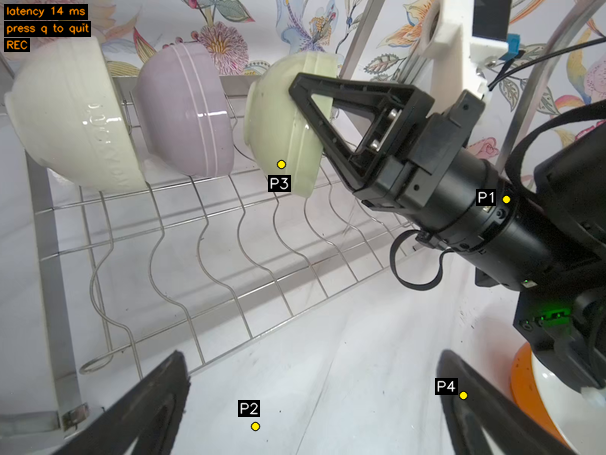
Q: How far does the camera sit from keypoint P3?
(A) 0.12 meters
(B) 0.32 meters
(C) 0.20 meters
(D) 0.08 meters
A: C
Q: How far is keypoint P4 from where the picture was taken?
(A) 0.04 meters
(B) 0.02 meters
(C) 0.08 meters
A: C
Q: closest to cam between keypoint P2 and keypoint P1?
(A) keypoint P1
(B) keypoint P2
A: A
